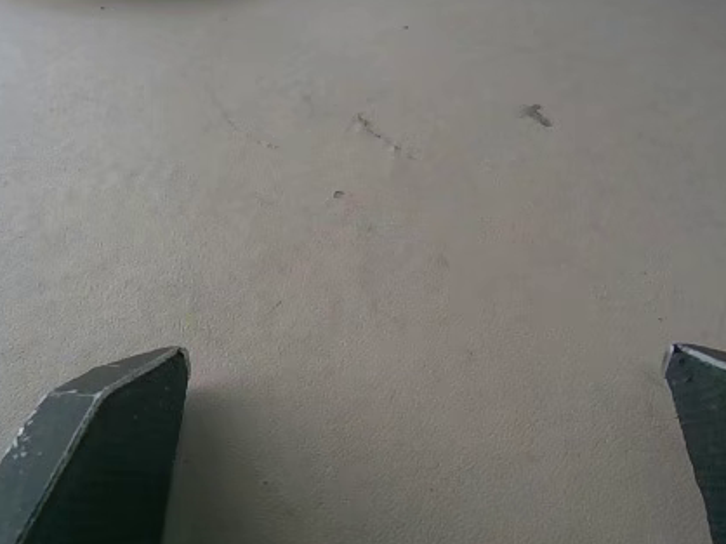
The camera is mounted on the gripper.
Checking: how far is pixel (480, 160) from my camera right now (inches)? 5.9 in
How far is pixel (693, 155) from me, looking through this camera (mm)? 153 mm
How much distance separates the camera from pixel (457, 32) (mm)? 190 mm
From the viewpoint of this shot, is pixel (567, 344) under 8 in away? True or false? true
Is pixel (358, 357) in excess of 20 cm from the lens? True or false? false
